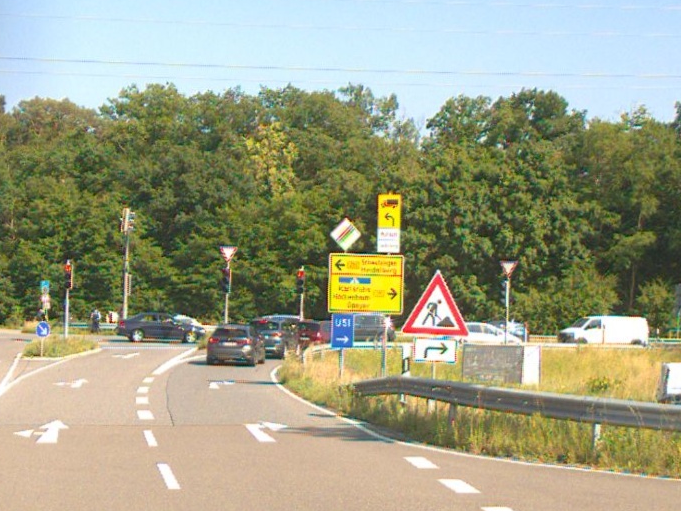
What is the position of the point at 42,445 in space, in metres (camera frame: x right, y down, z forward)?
(-4.00, 2.43, 21.41)

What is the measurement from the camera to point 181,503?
14342 millimetres

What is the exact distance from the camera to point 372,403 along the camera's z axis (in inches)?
1113

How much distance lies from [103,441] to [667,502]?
950cm

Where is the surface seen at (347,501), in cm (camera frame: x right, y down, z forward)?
(7, 213, 1463)

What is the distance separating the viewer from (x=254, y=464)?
61.1 feet

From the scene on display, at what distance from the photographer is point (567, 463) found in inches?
767

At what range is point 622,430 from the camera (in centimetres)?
2038

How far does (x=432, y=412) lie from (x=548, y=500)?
9.85 metres

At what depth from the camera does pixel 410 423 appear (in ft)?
81.8

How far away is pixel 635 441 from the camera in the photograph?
19630 mm

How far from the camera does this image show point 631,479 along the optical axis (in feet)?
57.5

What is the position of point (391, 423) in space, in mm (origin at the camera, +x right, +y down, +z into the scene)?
(821, 2579, 25997)

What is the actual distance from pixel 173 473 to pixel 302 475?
144 centimetres

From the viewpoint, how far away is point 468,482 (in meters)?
16.9
